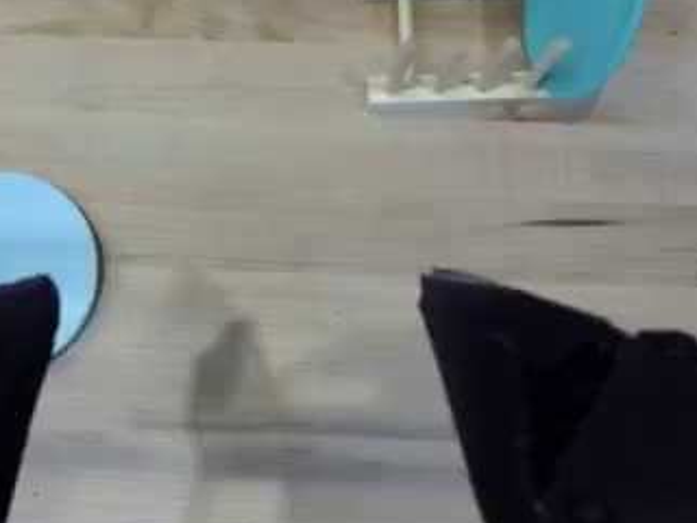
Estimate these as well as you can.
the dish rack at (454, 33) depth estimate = 47.4 cm
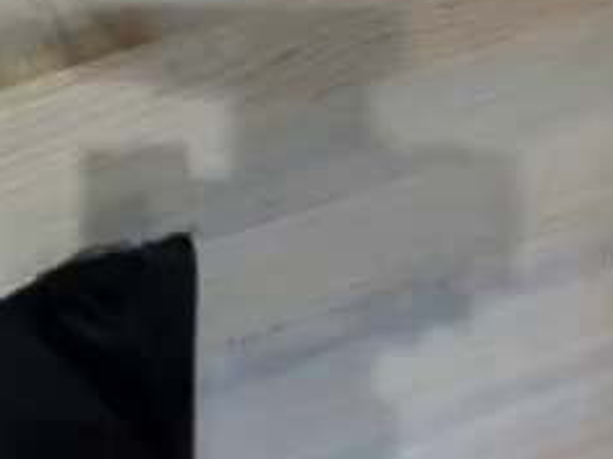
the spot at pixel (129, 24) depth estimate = 40.5 cm
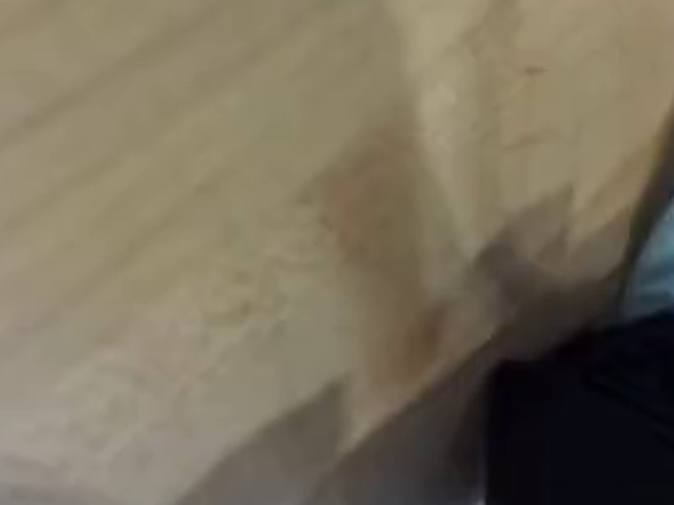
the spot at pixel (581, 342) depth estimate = 16.7 cm
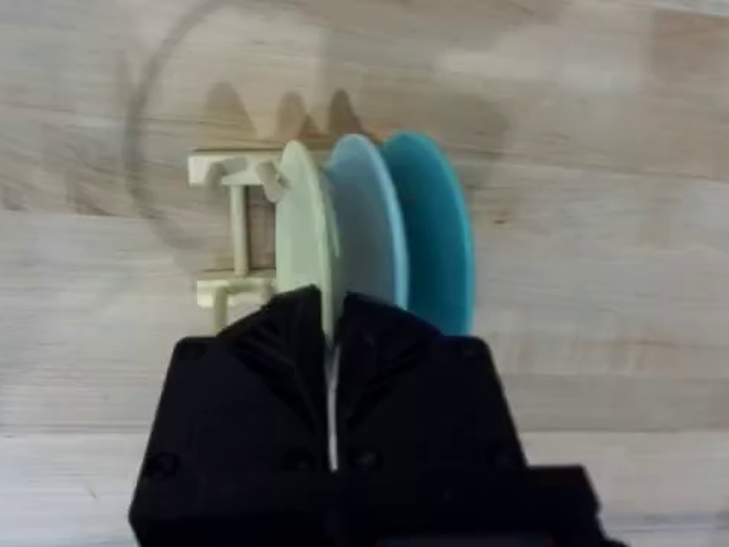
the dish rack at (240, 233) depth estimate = 29.6 cm
